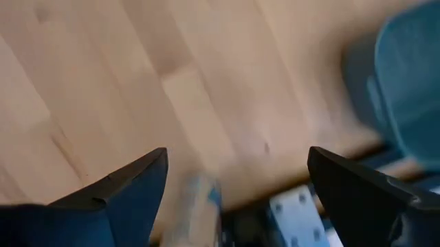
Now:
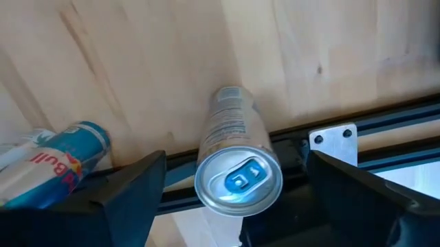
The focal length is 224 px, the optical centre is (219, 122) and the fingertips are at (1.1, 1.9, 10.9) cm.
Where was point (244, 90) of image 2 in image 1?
[204, 175]
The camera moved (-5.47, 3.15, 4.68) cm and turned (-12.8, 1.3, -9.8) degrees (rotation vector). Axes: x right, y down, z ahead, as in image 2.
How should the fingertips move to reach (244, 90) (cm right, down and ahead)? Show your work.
In image 1: (204, 175)
Lens distortion: small
With the camera's turn undone = (204, 175) rotated by (12.8, -1.3, 9.8) degrees = (195, 121)
Disparity in x = 195 − 244 = -49 px
Pixels from centre = 195 − 219 = -24 px
Depth = (focal length × move right − pixels from centre × move ahead) / disparity = (224 × (-5.47) − (-24) × 4.68) / (-49) = (-1225.28 − (-112.32)) / (-49) = -1112.96 / (-49) = 22.7 cm
Right of the camera = (x − centre x) × depth / focal length = (244 − 219) × 22.7 / 224 = 2.5 cm
Down from the camera = (y − centre y) × depth / focal length = (90 − 122) × 22.7 / 224 = -3.2 cm
Offset = (right, down, depth) − fingertips = (2.5, -3.2, 22.7) − (1.1, 1.9, 10.9) = (1.4, -5.1, 11.8) cm
Is that point where the fingertips would close? no
